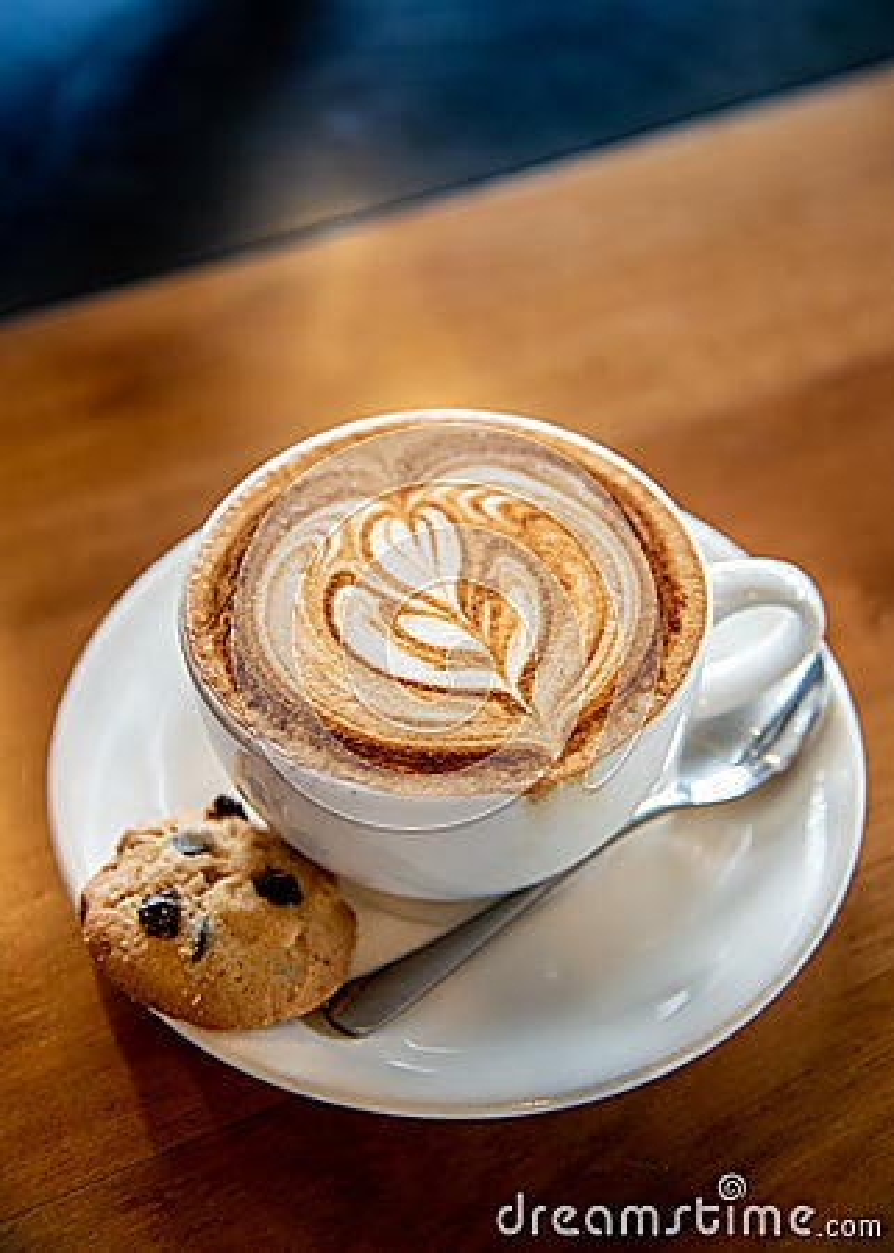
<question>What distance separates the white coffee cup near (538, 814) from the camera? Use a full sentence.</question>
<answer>In camera coordinates, the white coffee cup near (538, 814) has a depth of 41.7 centimeters.</answer>
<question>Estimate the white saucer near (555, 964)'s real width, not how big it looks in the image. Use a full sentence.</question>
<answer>The estimated width of the white saucer near (555, 964) is 14.3 centimeters.</answer>
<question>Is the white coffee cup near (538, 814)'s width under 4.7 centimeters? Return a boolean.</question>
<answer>false</answer>
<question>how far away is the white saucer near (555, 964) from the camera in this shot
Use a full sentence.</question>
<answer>The white saucer near (555, 964) has a depth from the camera of 44.3 centimeters.</answer>
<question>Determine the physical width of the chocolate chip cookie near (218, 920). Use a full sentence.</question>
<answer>The width of the chocolate chip cookie near (218, 920) is 4.9 centimeters.</answer>
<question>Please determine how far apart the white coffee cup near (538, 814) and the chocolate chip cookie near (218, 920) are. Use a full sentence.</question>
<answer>Between the white coffee cup near (538, 814) and the chocolate chip cookie near (218, 920), the distance is 6.1 centimeters.</answer>
